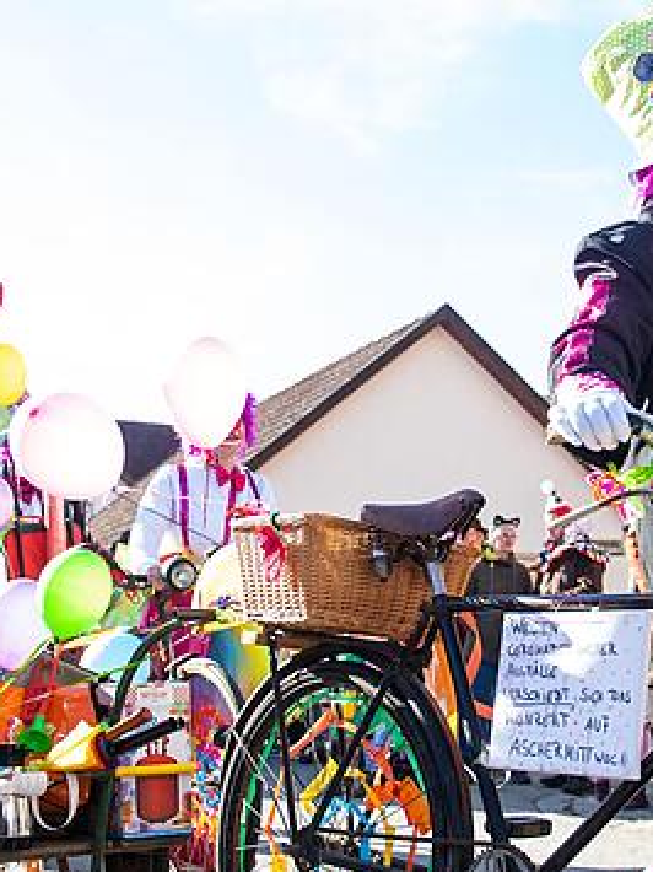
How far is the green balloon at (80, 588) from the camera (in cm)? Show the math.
Endpoints: (72, 547), (72, 640)
Physical span ≈ 30.4 cm
Apparent span = 640 − 547 = 93 px
Focal length ≈ 1390 px
Distance = focal length × physical span / apparent span = 1390 × 30.4 / 93 = 454.4 cm
